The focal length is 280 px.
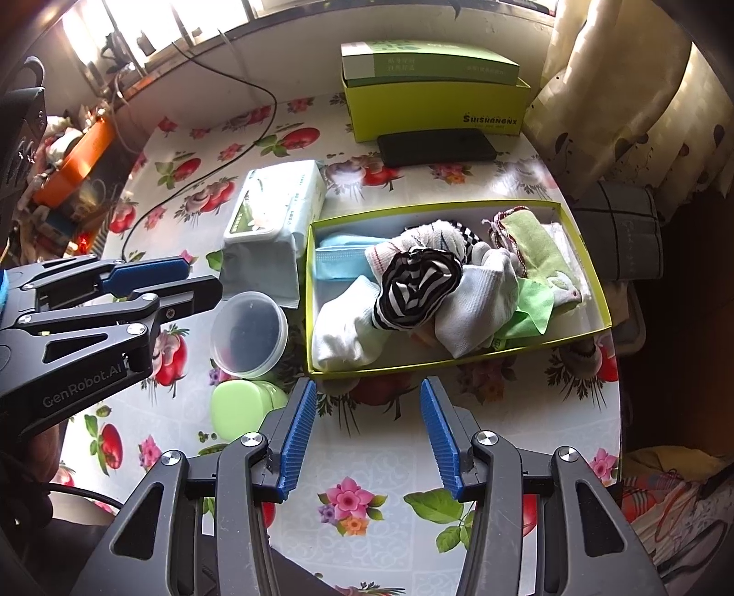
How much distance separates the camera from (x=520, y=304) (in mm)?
212

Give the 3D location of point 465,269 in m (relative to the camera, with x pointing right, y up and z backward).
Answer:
(0.078, 0.033, -0.211)

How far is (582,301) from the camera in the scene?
0.694 feet

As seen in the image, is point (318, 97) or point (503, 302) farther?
point (318, 97)

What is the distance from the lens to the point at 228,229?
244mm

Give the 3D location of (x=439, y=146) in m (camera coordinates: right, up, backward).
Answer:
(0.102, 0.230, -0.334)

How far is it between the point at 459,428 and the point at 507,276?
15.0 centimetres

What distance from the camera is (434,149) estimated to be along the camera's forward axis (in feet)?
1.091

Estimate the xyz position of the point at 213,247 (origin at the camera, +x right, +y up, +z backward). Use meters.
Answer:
(-0.202, 0.085, -0.327)

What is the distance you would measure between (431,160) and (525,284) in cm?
21.8

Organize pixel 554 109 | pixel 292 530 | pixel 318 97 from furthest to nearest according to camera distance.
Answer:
pixel 318 97 → pixel 554 109 → pixel 292 530

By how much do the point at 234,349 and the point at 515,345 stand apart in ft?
0.753

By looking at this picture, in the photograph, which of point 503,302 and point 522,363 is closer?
point 503,302

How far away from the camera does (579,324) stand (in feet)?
0.741

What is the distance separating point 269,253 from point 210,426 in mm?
185

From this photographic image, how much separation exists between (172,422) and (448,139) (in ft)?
1.684

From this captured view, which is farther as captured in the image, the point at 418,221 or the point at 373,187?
the point at 373,187

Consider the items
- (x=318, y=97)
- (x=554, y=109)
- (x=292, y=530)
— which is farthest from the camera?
(x=318, y=97)

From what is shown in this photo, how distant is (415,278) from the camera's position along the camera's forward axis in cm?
20.0

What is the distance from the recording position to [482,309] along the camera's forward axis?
18.5 cm

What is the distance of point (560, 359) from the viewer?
22.2 centimetres

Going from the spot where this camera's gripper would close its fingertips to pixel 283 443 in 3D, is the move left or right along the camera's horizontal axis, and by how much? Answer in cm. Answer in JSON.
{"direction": "left", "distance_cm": 2.6}

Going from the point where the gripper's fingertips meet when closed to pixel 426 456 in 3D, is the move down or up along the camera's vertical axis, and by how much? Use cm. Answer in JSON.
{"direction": "down", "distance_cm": 8.5}

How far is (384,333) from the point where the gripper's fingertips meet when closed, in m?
0.099

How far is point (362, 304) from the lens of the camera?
21.7cm

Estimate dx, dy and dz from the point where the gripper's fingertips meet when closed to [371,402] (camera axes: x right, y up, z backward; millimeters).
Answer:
(4, -42, -105)

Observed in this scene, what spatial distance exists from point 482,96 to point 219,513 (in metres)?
0.474
